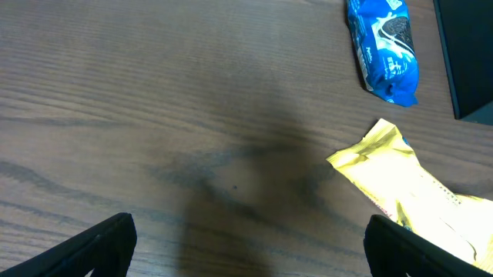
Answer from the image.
A stop to keep the blue Oreo pack from being dragged toward the gripper should go on which side of the blue Oreo pack, left or right, in the camera's view?
(A) right (B) left
B
When the yellow packet at (x=444, y=215) is dragged toward the photo's centre, which side of it trails, right or left?
(A) left (B) right
B
